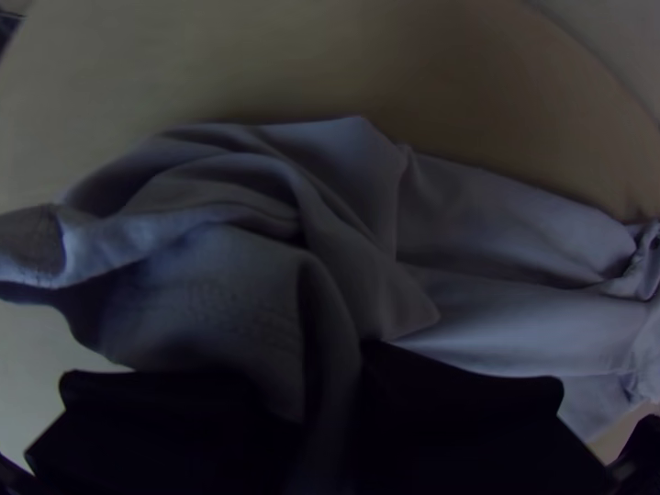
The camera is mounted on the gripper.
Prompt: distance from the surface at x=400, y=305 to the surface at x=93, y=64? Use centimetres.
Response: 18.7 centimetres

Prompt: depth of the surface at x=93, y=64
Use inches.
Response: 4.2 inches

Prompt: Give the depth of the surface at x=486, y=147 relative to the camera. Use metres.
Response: 0.151 metres

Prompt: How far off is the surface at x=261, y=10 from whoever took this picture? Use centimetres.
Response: 12.6 centimetres

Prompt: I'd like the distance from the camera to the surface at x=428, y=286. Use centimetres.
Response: 14.0 centimetres

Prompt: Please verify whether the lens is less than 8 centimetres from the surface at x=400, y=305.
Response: nope

